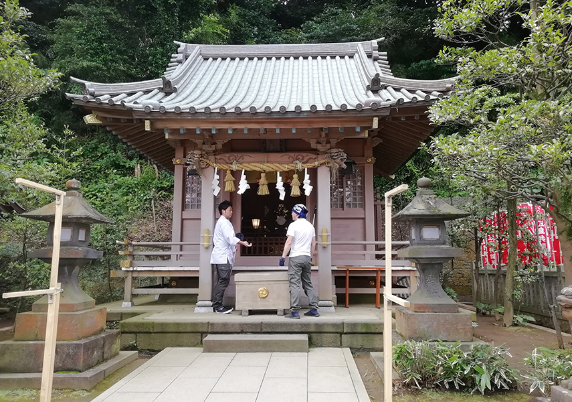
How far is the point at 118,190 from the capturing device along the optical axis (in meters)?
16.7

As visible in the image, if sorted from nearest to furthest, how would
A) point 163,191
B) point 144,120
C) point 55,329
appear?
point 55,329 < point 144,120 < point 163,191

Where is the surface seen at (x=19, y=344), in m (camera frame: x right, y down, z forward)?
(-3.13, 1.69, 4.28)

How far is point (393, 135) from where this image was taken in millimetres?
8414

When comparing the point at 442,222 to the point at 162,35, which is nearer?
the point at 442,222

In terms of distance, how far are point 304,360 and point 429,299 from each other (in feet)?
5.99

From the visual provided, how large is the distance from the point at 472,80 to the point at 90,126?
19.8 m

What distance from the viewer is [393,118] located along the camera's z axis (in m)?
6.98

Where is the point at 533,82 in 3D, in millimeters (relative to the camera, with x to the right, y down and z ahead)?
(3398, -1630, 4992)

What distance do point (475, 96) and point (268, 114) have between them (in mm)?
3180

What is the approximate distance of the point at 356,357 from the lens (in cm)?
550

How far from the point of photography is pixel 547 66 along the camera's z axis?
14.3ft

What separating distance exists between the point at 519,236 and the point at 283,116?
6.38 m

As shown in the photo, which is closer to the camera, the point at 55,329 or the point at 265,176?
the point at 55,329

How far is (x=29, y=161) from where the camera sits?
7.72 m

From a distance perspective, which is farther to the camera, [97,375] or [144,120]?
[144,120]

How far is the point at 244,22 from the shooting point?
2195 centimetres

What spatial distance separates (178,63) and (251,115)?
5877mm

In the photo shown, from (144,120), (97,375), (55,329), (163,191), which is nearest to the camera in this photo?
(55,329)

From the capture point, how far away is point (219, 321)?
18.7ft

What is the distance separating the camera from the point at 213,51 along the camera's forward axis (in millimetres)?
11336

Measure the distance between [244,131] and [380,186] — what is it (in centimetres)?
1168

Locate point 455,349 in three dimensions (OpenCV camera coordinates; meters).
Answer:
(1.87, 1.63, 4.00)
